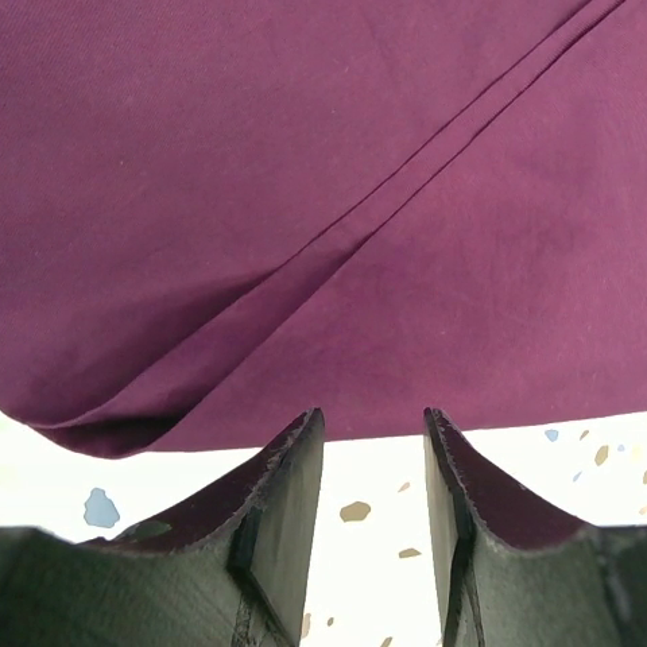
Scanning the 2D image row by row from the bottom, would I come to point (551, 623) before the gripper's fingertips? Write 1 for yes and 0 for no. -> 1
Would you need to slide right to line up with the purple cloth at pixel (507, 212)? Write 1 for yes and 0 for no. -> 1
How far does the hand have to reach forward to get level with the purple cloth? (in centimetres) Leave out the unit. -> 13.1
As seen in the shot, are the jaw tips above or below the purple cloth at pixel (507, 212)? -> below
